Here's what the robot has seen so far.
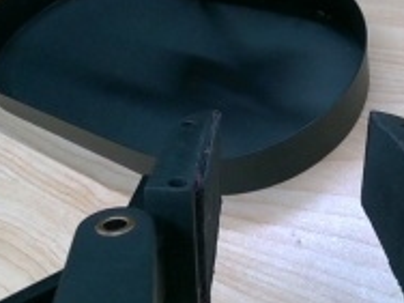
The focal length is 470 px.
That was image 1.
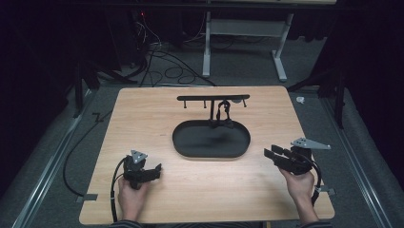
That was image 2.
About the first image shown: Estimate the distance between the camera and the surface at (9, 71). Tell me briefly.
Estimated at 36.2 cm.
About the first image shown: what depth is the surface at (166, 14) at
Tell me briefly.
I'd say 34.7 cm.
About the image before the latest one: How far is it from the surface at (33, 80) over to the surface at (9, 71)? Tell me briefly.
Estimated: 2.9 cm.
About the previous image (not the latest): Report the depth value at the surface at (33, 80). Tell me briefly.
It's 34.5 cm away.
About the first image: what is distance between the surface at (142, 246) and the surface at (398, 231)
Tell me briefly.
Approximately 4.7 cm.
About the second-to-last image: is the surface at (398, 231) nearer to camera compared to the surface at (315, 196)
Yes.
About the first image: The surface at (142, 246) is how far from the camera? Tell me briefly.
Roughly 6.6 cm from the viewpoint.
